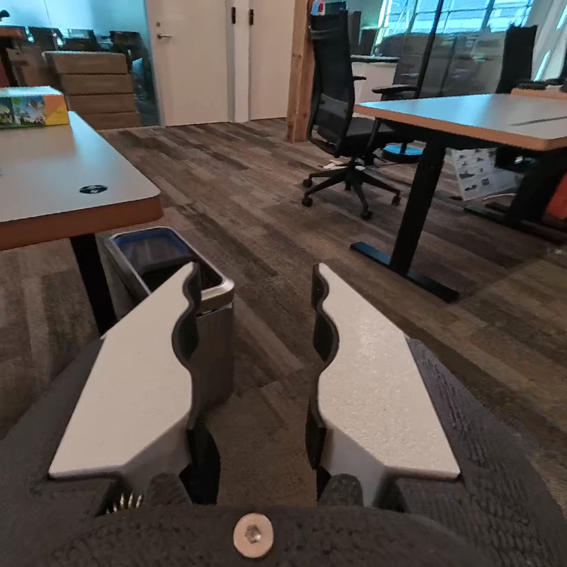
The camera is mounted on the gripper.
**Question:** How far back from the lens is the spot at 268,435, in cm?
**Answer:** 90.6cm

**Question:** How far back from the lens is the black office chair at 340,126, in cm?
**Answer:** 198.9cm

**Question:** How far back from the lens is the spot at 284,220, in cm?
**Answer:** 209.1cm

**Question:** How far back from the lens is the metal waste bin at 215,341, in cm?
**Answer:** 85.3cm

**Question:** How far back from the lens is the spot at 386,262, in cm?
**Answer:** 169.0cm

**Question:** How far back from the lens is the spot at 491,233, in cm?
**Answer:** 212.2cm

